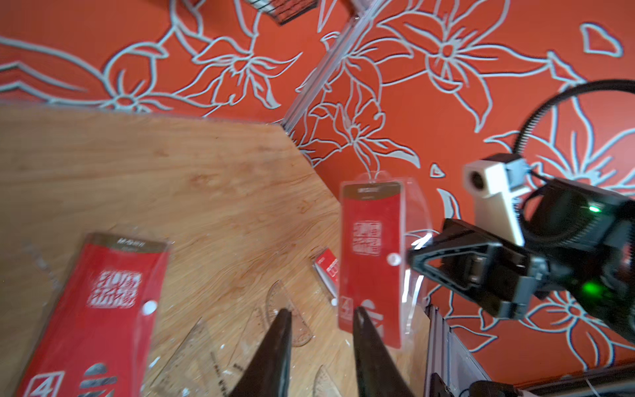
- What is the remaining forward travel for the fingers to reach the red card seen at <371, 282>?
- 11.4 centimeters.
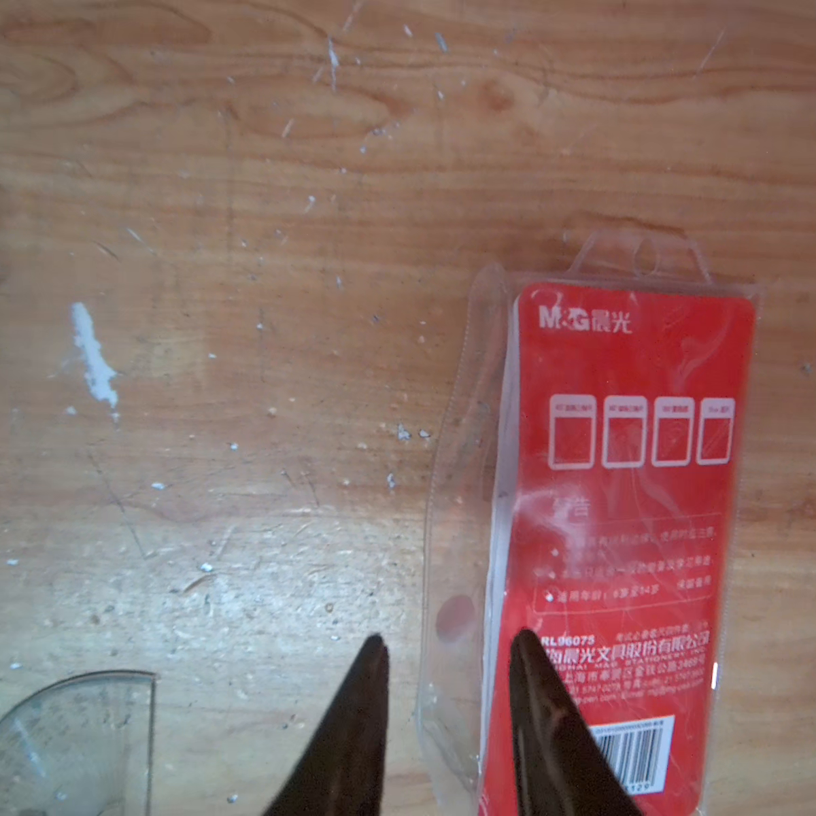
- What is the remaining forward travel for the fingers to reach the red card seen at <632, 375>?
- 5.4 centimeters.
